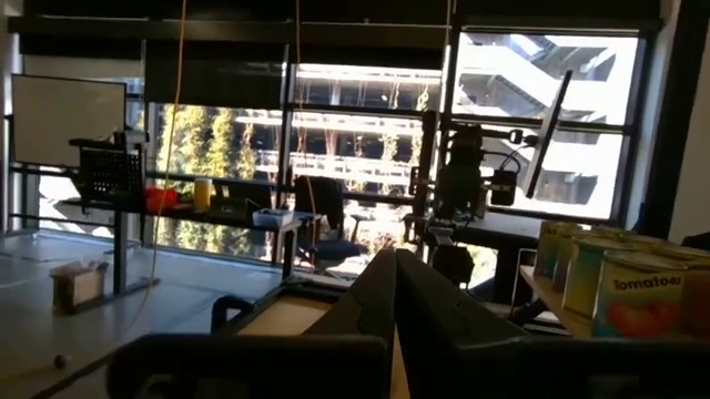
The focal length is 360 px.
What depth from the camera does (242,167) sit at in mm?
3579

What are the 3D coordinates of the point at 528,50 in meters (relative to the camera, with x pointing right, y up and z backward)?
(1.515, 1.362, -3.166)

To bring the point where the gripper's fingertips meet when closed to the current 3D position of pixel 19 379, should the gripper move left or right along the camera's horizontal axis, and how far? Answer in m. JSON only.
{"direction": "left", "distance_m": 1.600}

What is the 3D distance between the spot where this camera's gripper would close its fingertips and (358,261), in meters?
3.323

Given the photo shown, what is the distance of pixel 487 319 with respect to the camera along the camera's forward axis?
64mm

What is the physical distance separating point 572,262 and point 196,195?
2275mm

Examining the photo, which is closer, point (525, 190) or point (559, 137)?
point (525, 190)

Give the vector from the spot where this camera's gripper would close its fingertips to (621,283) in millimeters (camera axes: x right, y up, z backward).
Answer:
(253, -60, -244)

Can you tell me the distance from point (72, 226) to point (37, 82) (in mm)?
1442

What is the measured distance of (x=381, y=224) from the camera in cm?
344.3

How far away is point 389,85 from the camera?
11.001 ft

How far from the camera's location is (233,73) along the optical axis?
3515mm

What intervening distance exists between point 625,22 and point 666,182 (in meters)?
3.226

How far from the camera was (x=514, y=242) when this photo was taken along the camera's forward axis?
111.2 centimetres

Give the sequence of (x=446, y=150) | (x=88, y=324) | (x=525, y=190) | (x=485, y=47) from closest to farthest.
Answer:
(x=446, y=150)
(x=525, y=190)
(x=88, y=324)
(x=485, y=47)

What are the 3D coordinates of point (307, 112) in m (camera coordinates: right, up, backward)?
(-0.487, 0.881, -3.473)

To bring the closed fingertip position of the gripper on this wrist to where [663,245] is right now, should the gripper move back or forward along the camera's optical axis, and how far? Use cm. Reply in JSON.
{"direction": "forward", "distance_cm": 37.3}

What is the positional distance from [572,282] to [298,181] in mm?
2912

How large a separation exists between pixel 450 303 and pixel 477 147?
2.090ft

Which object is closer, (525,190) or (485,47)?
(525,190)

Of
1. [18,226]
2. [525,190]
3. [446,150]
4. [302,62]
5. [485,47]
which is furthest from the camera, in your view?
[18,226]

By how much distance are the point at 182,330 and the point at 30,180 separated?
9.385 feet

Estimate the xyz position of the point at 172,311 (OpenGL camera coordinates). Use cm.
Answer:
(-133.8, -78.2, -256.8)

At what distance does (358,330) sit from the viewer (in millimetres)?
59

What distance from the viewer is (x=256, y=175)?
356.7cm

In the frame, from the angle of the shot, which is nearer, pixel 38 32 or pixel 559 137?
pixel 559 137

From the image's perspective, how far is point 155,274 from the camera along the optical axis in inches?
127.97
